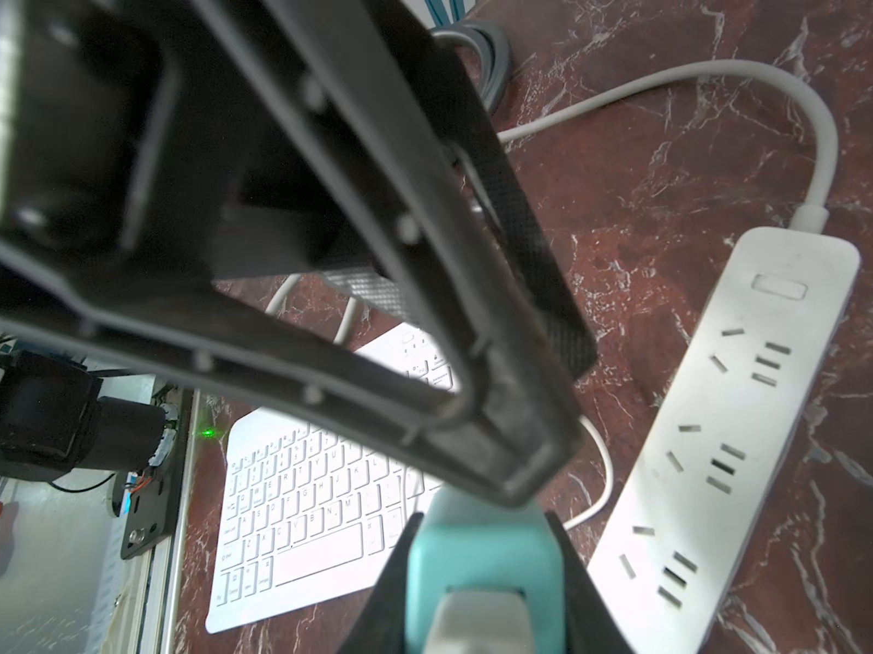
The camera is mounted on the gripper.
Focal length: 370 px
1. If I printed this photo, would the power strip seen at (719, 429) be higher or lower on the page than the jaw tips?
higher
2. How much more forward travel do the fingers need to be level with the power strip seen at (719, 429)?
around 4.7 centimetres
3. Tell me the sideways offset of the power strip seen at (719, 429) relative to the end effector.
right by 9.1 centimetres
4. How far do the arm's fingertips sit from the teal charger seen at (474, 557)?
around 3.9 centimetres
